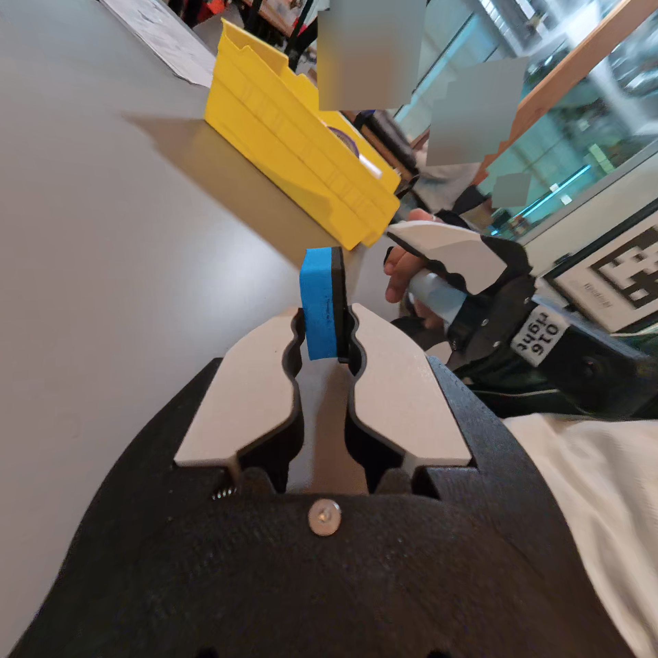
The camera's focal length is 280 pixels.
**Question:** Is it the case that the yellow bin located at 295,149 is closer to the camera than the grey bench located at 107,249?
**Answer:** No.

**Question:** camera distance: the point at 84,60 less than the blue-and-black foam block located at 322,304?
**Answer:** No.

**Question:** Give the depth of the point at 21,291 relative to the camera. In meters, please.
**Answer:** Approx. 0.135 meters.

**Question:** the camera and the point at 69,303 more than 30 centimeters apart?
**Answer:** No.

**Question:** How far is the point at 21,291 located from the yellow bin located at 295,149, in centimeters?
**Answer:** Approx. 32.7 centimeters.

